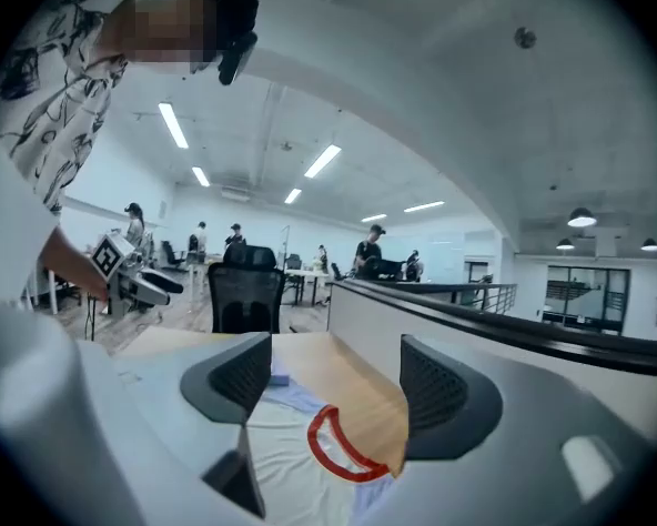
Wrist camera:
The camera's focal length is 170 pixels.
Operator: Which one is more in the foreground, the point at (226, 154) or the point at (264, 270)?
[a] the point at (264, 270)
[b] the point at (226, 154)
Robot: a
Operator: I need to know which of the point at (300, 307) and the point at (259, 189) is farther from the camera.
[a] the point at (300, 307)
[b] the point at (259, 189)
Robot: b
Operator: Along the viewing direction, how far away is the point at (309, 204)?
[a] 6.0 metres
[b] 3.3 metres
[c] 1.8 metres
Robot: a
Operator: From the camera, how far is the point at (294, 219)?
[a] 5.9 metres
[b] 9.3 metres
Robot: a
